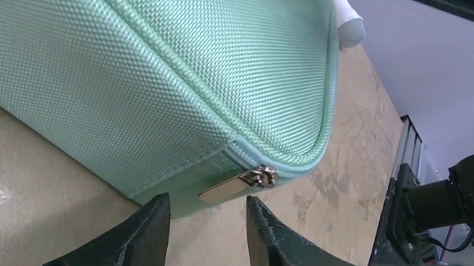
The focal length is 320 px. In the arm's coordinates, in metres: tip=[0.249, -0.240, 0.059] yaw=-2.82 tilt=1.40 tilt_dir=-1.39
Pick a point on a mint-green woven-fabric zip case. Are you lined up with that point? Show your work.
Mint-green woven-fabric zip case: at (176, 70)
Where the gripper would land if it went straight down: (207, 204)
Offset right in the image ≈ -0.047 m
Offset up in the image ≈ 0.024 m
Image right, in the arm's axes = (cos(yaw), sin(yaw)) = (cos(-2.82), sin(-2.82)) = (-0.949, -0.316)
Image up, in the arm's axes = (-sin(yaw), cos(yaw)) = (0.316, -0.949)
Move = offset right * image right + offset up * image up = -0.047 * (-0.949, -0.316) + 0.024 * (0.316, -0.949) = (0.052, -0.008) m
Target = tip + move = (0.249, -0.240) + (0.052, -0.008) = (0.301, -0.248) m
Distance to move = sqrt(0.052^2 + (-0.008)^2) = 0.053 m
Lined up (within 0.02 m)? 0.053 >= 0.02, so no
